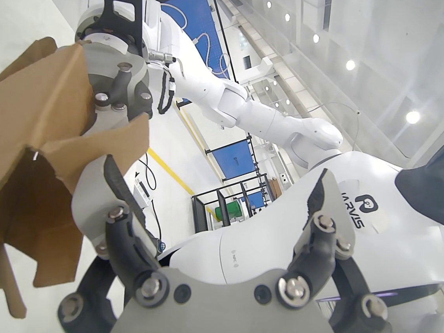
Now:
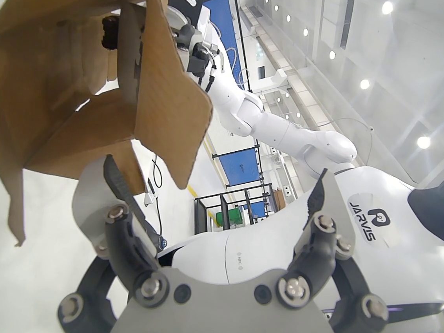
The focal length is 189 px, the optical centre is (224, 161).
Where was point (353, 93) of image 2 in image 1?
[339, 75]
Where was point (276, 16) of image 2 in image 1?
[257, 3]
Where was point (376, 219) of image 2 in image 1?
[364, 205]
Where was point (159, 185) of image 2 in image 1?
[153, 187]
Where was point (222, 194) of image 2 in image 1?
[218, 189]
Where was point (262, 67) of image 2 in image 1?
[247, 57]
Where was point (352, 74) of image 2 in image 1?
[337, 56]
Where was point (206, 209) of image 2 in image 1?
[204, 205]
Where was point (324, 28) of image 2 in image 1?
[305, 11]
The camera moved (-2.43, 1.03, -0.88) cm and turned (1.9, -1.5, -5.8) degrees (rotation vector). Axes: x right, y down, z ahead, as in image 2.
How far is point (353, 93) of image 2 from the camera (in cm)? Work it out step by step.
Match in image 1: (339, 75)
Lens distortion: small
With the camera's turn undone = (339, 75) rotated by (-1.9, 1.5, 5.8) degrees = (352, 93)
Disparity in x = 352 - 353 = -1 px, too small to triangulate
Depth by eye ~ 441.5 cm
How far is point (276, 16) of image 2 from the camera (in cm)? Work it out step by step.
Match in image 1: (257, 3)
Lens distortion: too large to triangulate
Depth by eye ~ 604.6 cm
